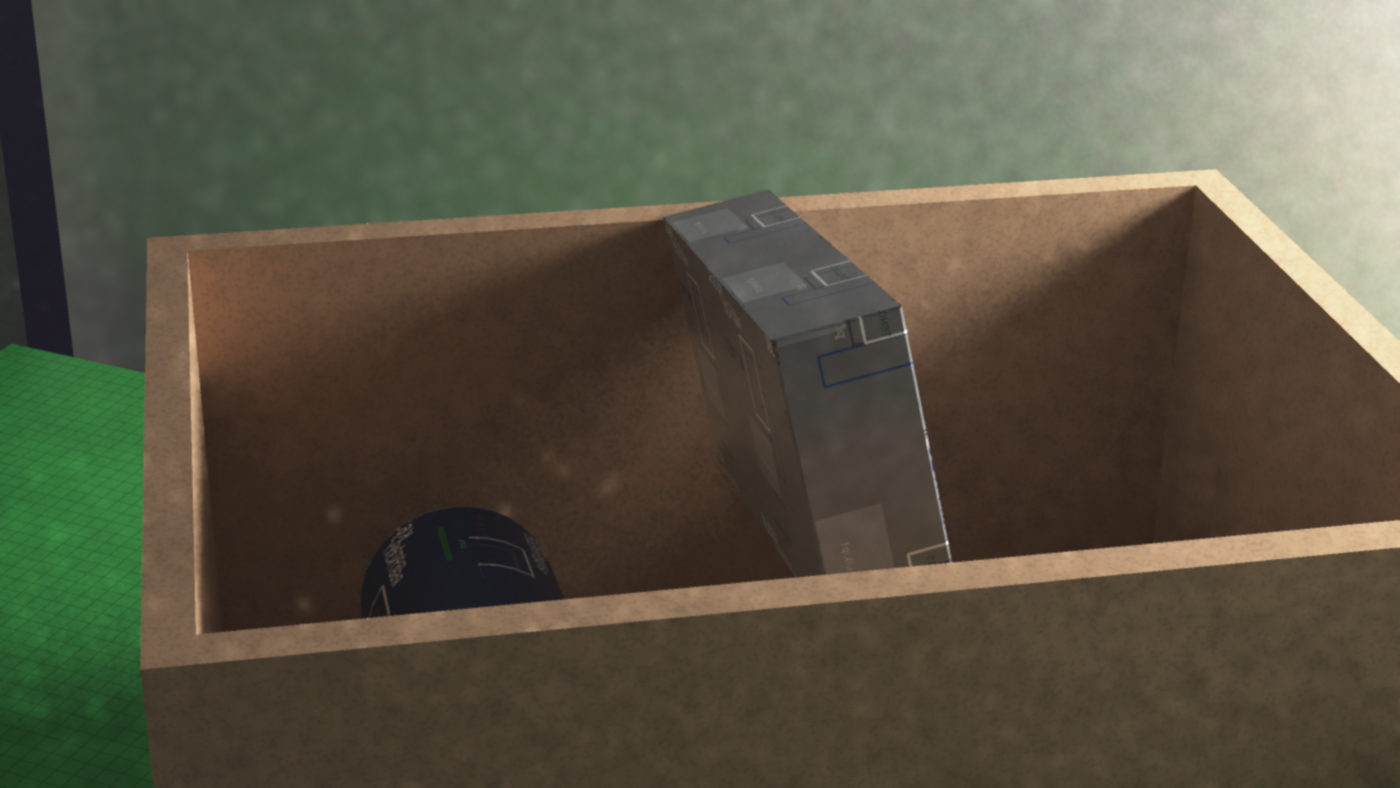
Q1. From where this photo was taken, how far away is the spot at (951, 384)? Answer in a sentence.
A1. The spot at (951, 384) sits about 0.852 meters away.

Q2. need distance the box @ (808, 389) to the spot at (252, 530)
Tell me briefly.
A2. Straight line: 0.262 meters.

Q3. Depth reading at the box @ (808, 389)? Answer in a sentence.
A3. I'd say 0.646 meters.

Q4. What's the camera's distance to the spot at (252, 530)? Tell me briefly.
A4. Maybe 0.821 meters.

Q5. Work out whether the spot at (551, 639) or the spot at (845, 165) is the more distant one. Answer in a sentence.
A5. The spot at (845, 165) is farther.

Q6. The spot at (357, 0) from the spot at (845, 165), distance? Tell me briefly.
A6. Somewhere around 0.254 meters.

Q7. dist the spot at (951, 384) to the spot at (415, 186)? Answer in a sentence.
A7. I'd say 0.392 meters.

